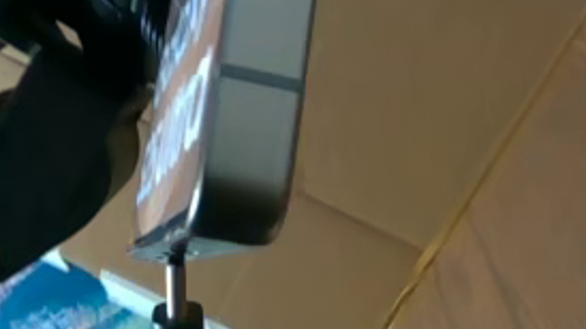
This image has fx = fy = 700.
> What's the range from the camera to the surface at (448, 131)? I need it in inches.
30.6
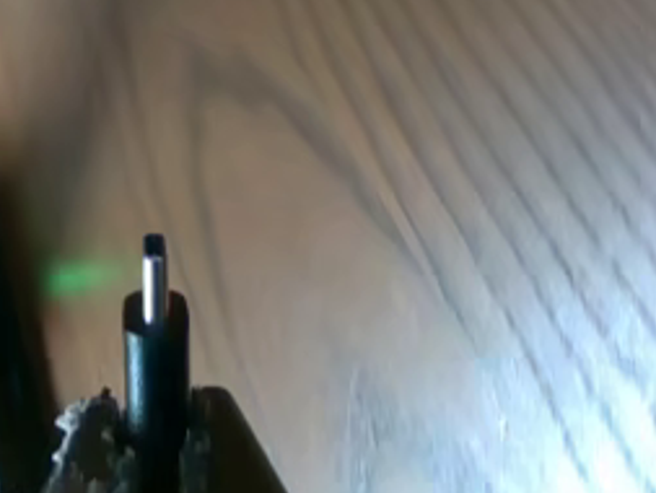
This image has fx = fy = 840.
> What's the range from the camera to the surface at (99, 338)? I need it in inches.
12.2
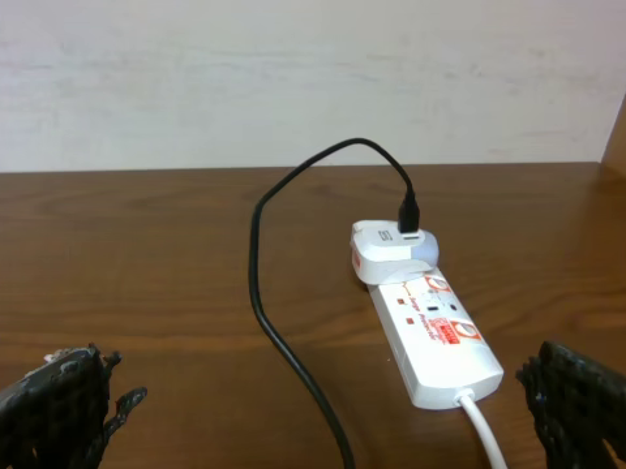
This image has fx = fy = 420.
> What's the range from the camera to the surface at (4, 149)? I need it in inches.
21.8
